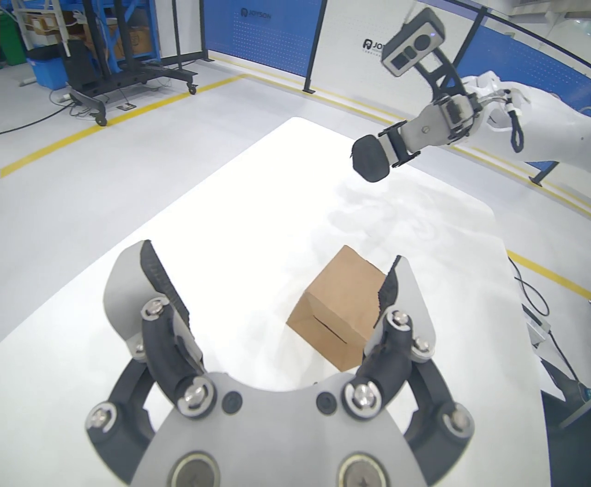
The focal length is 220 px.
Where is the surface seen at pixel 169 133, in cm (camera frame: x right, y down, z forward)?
(-84.2, -85.1, 161.1)

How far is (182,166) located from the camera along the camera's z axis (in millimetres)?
1386

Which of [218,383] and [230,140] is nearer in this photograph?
[218,383]

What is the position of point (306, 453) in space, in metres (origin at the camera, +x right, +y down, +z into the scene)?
(0.005, 0.046, 0.047)

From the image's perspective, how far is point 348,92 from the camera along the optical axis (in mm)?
2622

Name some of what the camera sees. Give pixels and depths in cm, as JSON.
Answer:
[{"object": "carton", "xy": [343, 307], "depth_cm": 20.1}]

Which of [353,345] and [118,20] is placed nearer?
[353,345]

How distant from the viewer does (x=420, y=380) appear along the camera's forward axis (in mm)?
74

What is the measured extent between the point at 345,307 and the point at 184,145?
1.72 m

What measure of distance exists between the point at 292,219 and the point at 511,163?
363.4 cm

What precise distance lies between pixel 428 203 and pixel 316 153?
0.915 ft

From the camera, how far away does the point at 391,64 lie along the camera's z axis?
255mm

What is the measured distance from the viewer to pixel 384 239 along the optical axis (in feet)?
1.26

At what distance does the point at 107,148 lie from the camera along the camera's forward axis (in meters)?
1.37

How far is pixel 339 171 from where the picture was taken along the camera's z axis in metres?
0.49

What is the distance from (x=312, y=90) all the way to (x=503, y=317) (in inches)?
127.48

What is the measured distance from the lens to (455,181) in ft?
6.45

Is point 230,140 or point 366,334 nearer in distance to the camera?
point 366,334
